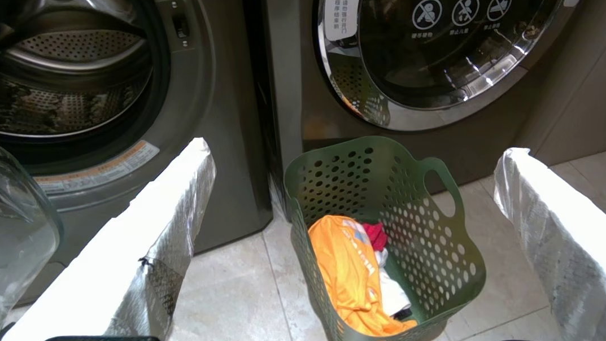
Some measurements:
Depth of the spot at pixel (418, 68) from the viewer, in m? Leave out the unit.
0.66
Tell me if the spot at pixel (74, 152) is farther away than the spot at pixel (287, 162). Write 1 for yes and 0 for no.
0
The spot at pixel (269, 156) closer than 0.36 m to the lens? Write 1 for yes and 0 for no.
0
